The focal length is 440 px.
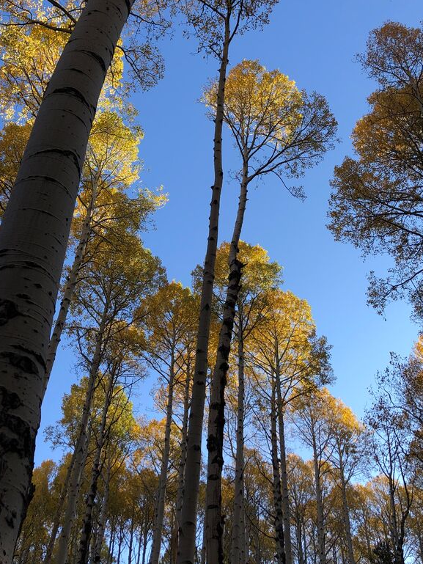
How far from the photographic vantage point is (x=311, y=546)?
26353 millimetres

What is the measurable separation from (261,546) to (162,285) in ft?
68.2

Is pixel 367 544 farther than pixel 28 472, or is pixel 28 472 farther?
pixel 367 544

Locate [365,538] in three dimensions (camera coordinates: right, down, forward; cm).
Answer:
(890, 1468, 2682)

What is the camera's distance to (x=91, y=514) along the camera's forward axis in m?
9.19

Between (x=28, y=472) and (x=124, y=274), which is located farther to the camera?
(x=124, y=274)

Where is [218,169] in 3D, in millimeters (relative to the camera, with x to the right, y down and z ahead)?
(96, -1472, 5626)

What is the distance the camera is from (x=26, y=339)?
135cm

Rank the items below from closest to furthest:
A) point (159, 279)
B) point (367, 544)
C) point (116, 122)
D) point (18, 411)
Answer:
point (18, 411)
point (116, 122)
point (159, 279)
point (367, 544)

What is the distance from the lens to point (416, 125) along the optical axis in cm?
824

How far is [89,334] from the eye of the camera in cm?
1091

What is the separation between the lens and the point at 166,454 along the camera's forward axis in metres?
11.0

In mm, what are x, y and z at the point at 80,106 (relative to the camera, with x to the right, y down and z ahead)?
(-560, -750, 1840)

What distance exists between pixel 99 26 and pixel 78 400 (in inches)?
645

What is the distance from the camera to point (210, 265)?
5.16 metres

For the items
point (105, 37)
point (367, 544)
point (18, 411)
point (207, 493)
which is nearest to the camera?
point (18, 411)

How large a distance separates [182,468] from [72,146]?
34.9 feet

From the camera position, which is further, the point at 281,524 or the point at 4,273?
the point at 281,524

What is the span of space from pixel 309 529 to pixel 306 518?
1.83 meters

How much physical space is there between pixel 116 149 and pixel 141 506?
18.7 metres

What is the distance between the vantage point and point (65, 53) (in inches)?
80.0

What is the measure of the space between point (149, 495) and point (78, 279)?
41.2 ft

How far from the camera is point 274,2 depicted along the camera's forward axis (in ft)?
22.7
